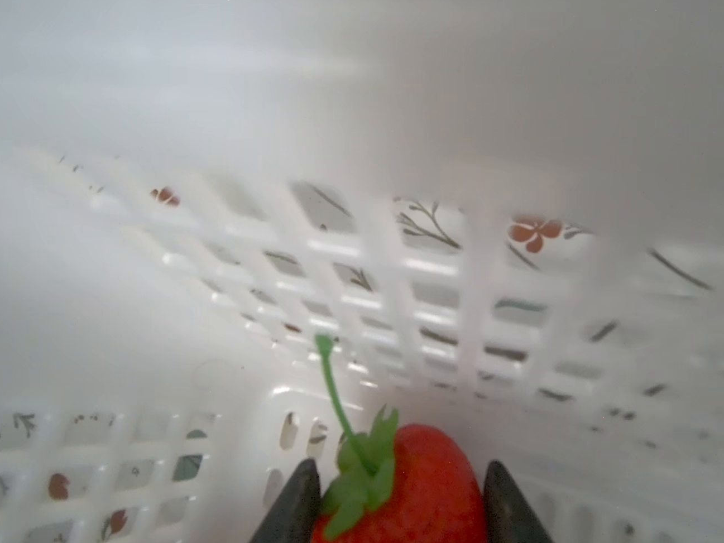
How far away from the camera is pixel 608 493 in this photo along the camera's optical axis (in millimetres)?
93

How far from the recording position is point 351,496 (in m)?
0.08

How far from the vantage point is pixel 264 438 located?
126mm

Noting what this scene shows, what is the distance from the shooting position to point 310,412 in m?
0.12

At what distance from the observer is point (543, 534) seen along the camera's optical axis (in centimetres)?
6.7

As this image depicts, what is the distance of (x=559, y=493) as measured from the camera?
9.7 cm

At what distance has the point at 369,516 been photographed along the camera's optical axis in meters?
0.08

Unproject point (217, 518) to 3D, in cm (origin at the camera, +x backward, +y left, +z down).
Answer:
(-12.4, 4.4, 7.2)

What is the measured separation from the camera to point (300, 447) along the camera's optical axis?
4.80 inches

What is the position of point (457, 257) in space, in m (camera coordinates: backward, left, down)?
(-0.058, -0.015, -0.002)

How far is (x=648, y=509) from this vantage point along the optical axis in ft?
0.29
